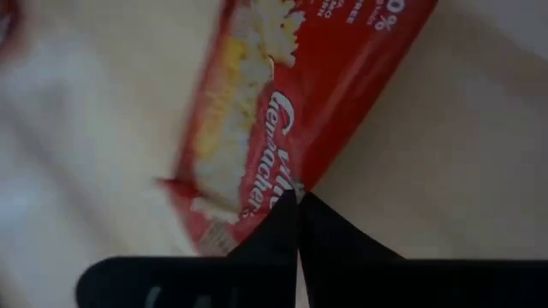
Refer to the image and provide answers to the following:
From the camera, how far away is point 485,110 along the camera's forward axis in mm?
102

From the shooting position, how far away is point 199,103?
155 millimetres

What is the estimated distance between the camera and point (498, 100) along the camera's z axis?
10.0 cm

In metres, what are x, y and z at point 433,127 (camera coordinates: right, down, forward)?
(0.063, -0.011, 0.110)

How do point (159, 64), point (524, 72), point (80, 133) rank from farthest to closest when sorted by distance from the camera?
point (80, 133) → point (159, 64) → point (524, 72)

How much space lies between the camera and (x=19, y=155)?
267mm

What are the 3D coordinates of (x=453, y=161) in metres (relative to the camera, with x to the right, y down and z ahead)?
(0.070, 0.002, 0.109)

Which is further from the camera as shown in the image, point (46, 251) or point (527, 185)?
point (46, 251)

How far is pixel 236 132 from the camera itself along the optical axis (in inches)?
5.52

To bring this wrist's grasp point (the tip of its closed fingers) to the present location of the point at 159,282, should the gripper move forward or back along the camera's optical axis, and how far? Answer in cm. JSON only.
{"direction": "back", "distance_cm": 7.5}

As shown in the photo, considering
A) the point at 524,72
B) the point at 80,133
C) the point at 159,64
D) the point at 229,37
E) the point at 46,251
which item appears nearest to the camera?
the point at 524,72

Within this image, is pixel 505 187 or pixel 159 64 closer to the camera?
pixel 505 187

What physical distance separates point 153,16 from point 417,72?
0.505 ft

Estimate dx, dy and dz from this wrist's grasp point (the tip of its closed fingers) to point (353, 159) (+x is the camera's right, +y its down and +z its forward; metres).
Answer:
(0.025, -0.018, 0.017)

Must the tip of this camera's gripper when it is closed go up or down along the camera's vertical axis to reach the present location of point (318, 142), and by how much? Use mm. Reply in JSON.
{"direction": "up", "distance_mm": 24}

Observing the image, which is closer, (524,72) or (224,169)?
(524,72)

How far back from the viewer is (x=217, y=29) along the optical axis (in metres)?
0.14

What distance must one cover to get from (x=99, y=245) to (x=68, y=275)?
65mm

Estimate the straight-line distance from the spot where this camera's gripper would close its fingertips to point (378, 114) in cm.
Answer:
5.1

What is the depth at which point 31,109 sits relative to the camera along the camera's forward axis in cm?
24.7

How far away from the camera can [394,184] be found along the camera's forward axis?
0.12 m

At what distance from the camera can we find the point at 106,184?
0.21 metres

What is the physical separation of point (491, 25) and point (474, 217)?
7.2 centimetres

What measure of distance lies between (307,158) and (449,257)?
73mm

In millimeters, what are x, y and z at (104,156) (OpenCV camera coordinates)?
(-130, 0, 208)

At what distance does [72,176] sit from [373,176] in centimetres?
24.0

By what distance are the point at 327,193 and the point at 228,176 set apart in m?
0.05
